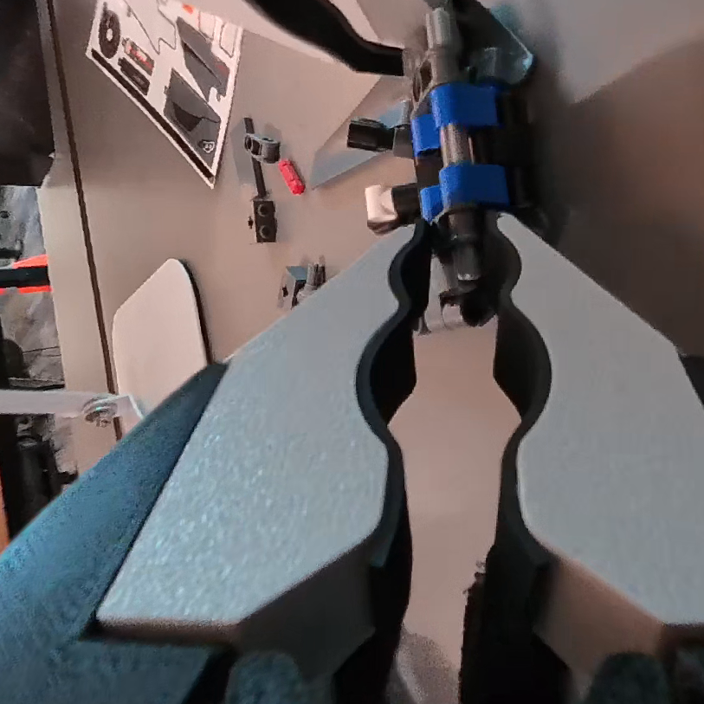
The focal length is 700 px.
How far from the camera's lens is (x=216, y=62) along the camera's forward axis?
0.971ft

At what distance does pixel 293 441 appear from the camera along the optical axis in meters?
0.085

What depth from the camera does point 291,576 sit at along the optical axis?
0.070m

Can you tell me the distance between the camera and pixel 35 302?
530.7 centimetres

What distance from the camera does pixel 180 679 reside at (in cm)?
6.4
